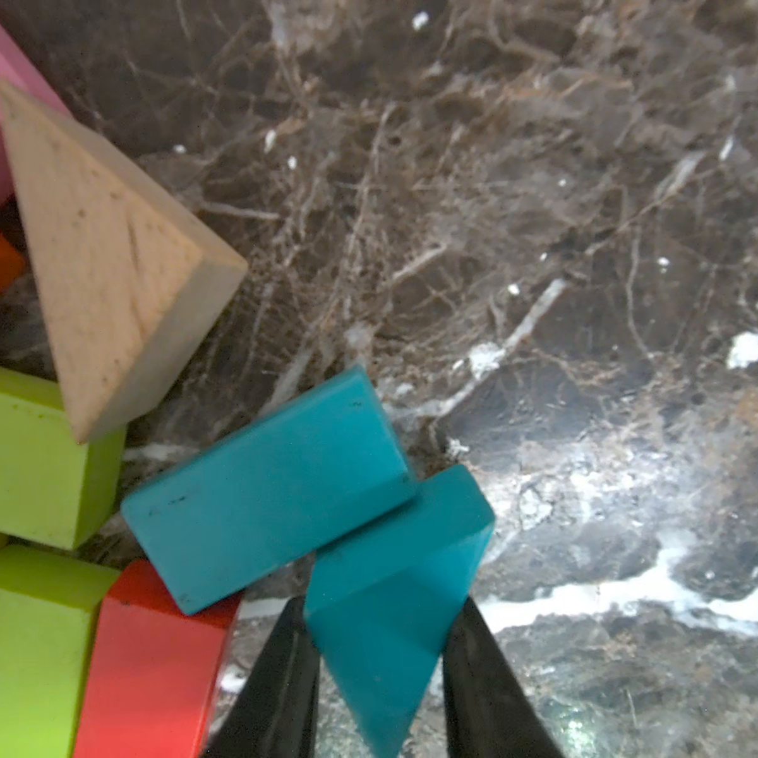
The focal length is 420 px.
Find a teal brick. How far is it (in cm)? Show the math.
Position in the image: (393, 577)
Endpoints: (315, 566), (450, 625)
Span in pixels = √((450 - 315)² + (625 - 566)²) = 147 px
Physical span ≈ 3.0 cm
Distance from the camera = focal length · physical span / span in pixels = 420 · 3.0 / 147 = 8.6 cm
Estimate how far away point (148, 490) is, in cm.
9.3
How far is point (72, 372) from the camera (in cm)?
7.3
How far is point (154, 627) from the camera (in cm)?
9.7
